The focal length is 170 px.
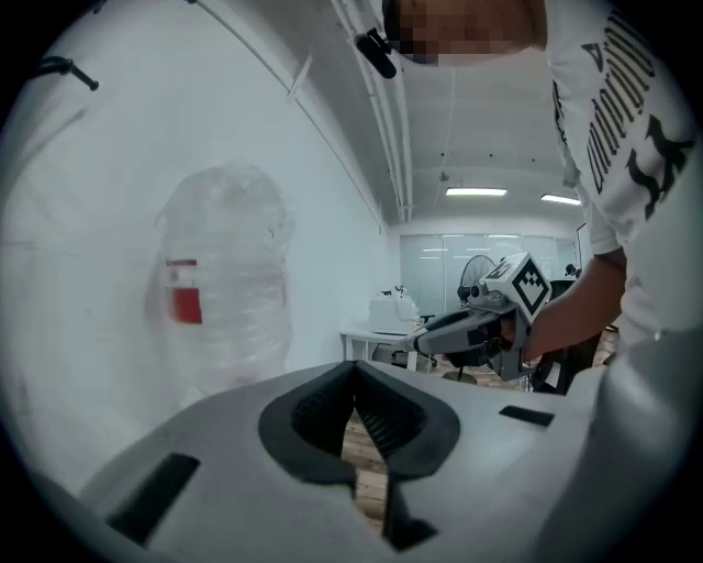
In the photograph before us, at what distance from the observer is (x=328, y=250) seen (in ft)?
3.52

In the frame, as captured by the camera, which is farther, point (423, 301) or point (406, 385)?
point (423, 301)

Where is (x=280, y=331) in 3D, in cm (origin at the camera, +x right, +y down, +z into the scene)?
(-15.2, 10.5, 32.9)

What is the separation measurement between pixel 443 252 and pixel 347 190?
2887mm

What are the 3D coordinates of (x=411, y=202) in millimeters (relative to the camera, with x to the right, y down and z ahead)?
(1059, -1423, 2711)

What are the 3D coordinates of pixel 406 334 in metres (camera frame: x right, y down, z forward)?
(0.393, 0.378, 1.127)

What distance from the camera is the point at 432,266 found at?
11.348 feet

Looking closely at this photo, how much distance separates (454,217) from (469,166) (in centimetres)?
117.5

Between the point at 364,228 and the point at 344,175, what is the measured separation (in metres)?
0.67

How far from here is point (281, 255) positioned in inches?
12.48

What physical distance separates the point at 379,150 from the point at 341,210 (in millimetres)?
1867

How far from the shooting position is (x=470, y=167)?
7.637 ft

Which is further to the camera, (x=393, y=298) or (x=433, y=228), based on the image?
(x=433, y=228)

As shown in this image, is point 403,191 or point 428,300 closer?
point 403,191

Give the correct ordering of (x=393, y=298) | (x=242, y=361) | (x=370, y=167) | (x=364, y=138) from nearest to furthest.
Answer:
(x=242, y=361)
(x=393, y=298)
(x=364, y=138)
(x=370, y=167)

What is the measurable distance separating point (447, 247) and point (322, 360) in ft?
11.58

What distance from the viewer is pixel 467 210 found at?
317.1 cm

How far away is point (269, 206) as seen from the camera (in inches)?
10.48

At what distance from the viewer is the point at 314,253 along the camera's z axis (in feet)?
3.01

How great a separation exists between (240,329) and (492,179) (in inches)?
173.44

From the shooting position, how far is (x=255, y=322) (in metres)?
0.26

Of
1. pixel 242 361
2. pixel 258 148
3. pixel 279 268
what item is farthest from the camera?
pixel 258 148

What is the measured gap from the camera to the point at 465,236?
3221 mm
